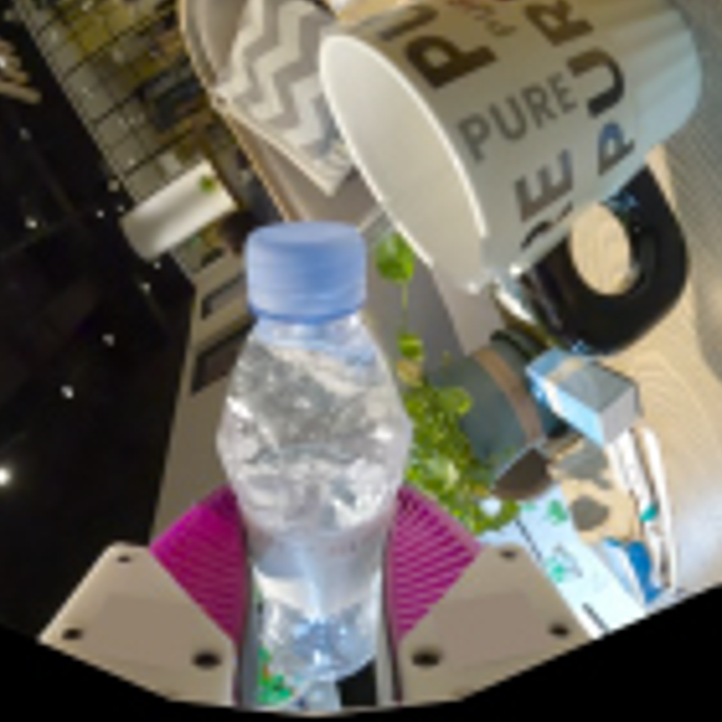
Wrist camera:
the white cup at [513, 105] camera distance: 0.086 m
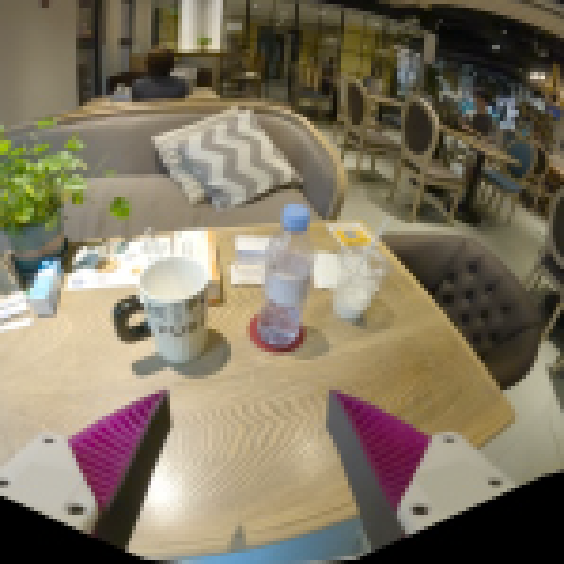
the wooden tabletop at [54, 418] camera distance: 0.333 m
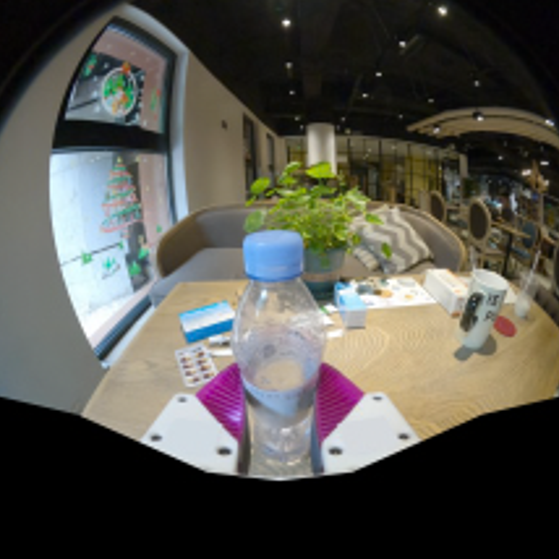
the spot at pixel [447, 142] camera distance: 4.147 m
